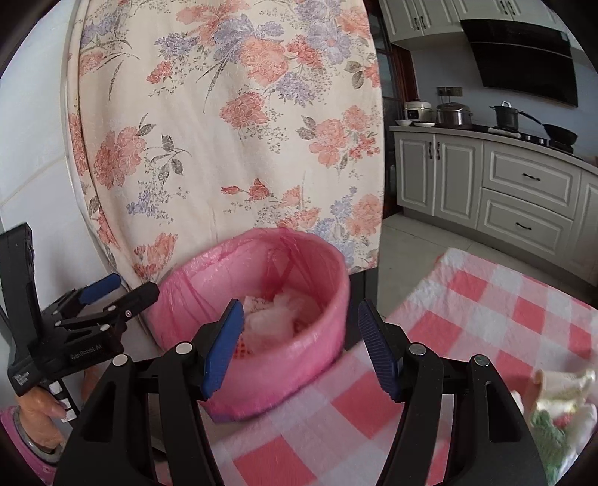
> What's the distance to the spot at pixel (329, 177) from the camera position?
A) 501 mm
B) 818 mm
A
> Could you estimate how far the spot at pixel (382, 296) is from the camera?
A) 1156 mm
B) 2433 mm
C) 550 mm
A
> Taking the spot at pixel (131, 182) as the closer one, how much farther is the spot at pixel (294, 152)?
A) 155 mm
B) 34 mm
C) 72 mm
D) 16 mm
A
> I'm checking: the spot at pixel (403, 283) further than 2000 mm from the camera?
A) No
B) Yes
A
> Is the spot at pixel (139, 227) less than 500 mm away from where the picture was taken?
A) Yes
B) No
A
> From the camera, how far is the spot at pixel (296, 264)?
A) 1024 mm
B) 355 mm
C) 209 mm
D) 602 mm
B
